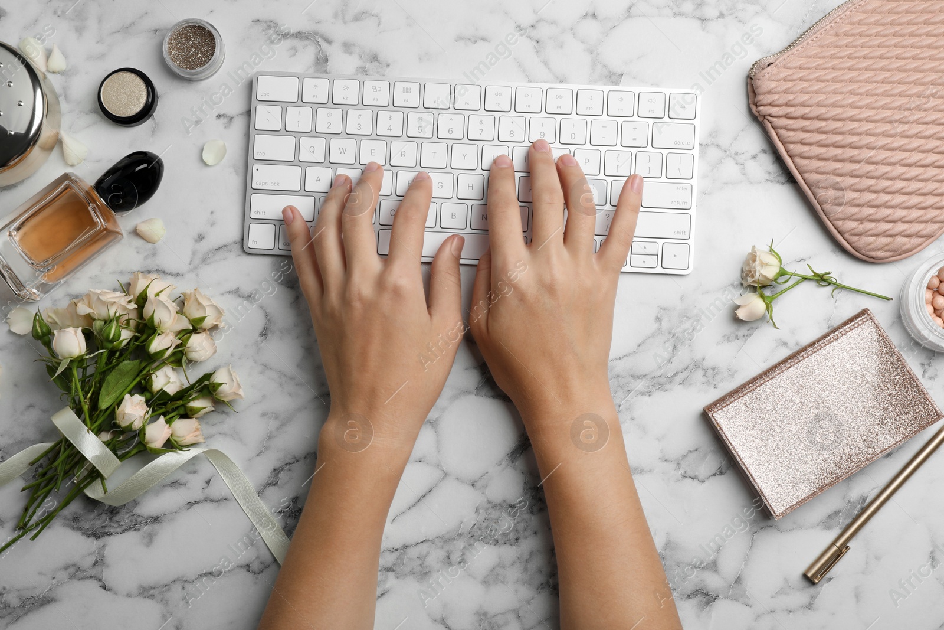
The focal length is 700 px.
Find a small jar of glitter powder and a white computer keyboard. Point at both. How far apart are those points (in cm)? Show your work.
Small jar of glitter powder: at (193, 49), depth ≈ 44.1 cm
White computer keyboard: at (465, 155), depth ≈ 43.1 cm
Gap across the image ≈ 18.4 cm
Depth gap = 44.1 - 43.1 = 1.0 cm
Straight-line distance = √(gap across the image² + depth gap²) = √(18.4² + 1.0²) = 18.4 cm
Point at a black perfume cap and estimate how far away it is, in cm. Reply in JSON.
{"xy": [130, 181], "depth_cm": 43.0}
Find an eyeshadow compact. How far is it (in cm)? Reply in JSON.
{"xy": [127, 96], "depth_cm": 44.1}
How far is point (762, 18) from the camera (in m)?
0.450
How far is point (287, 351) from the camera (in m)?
0.446
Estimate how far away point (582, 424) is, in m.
0.420
